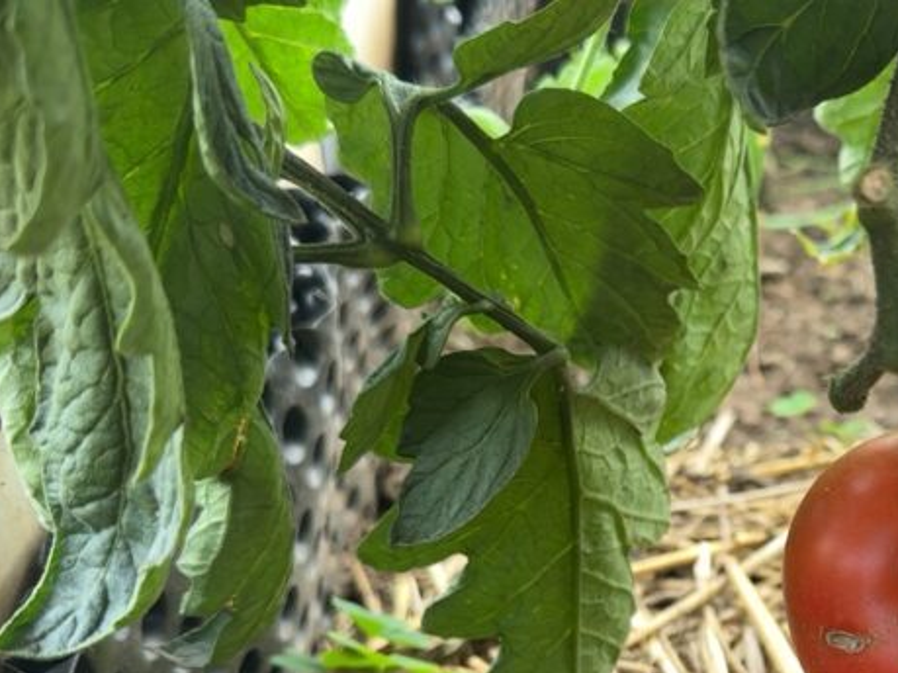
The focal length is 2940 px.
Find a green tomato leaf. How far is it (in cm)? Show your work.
Location: (85, 419)
Opposite edges: (90, 204), (102, 636)
Span in pixels = √((102 − 90)² + (636 − 204)²) = 432 px
Actual span ≈ 7.7 cm
Depth = focal length × actual span ÷ span in pixels = 2940 × 7.7 ÷ 432 = 52.4 cm
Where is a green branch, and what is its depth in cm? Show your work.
Location: (398, 251)
Opposite edges: (282, 175), (556, 351)
Span in pixels = √((556 − 282)² + (351 − 175)²) = 326 px
Actual span ≈ 6.5 cm
Depth = focal length × actual span ÷ span in pixels = 2940 × 6.5 ÷ 326 = 58.6 cm
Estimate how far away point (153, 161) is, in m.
0.566
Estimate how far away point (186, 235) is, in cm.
56.7
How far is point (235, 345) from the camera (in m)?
0.569
